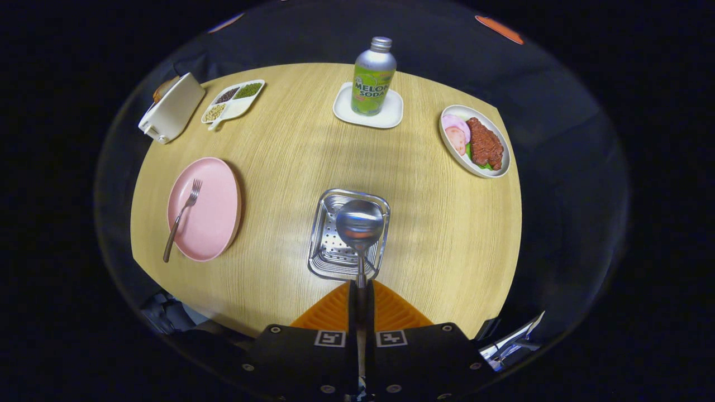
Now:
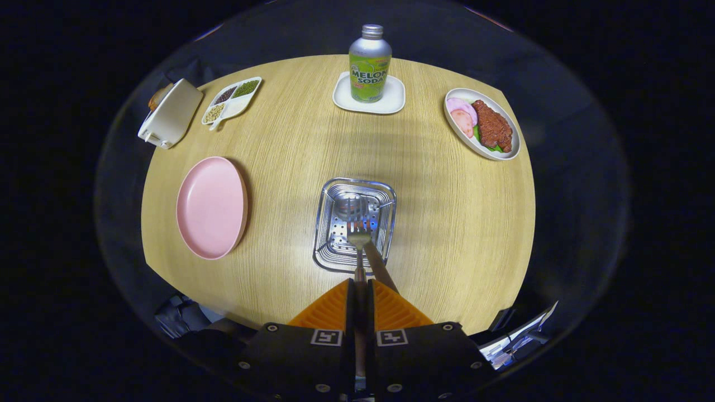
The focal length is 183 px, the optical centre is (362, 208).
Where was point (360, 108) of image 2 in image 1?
[358, 121]
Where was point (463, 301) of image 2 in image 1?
[449, 311]
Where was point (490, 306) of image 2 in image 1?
[476, 316]
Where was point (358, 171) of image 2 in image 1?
[353, 183]
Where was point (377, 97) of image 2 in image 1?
[376, 111]
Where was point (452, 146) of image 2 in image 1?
[444, 162]
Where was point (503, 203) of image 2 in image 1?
[490, 218]
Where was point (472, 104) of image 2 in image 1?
[467, 121]
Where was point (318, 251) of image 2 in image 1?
[311, 259]
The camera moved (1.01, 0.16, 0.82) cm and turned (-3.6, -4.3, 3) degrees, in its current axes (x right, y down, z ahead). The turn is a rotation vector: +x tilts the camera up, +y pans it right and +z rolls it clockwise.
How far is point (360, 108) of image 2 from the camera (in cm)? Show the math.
Same point in image 1: (358, 121)
Lens distortion: too large to triangulate
Depth ~ 29.0 cm
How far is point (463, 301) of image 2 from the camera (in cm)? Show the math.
Same point in image 1: (449, 311)
Lens distortion: too large to triangulate
Depth ~ 26.6 cm
